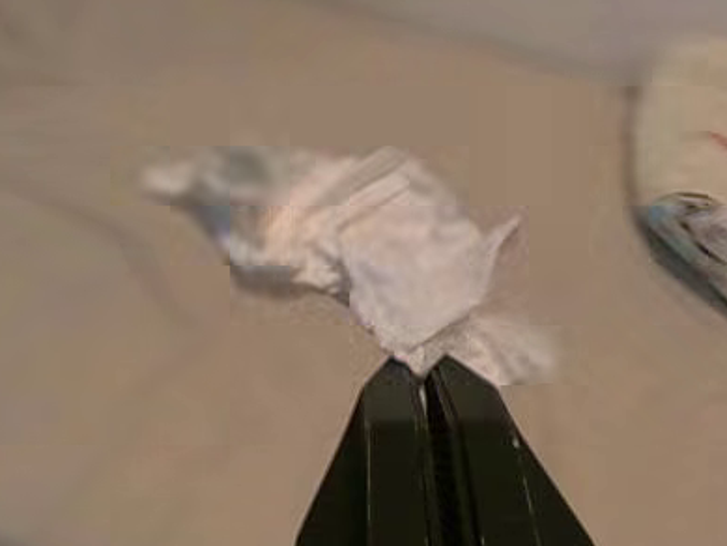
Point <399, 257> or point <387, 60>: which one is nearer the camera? point <399, 257>
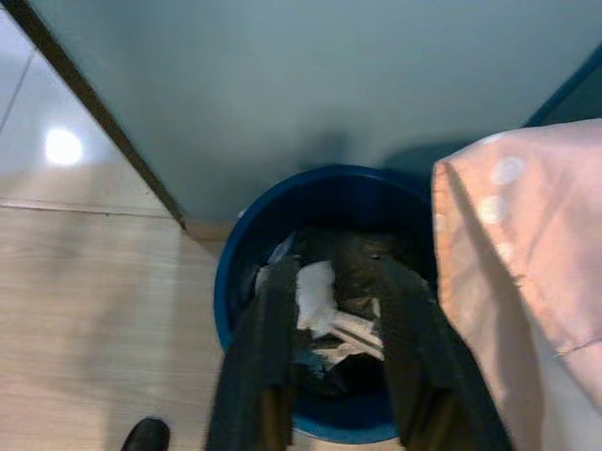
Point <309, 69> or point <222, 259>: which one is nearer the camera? point <309, 69>
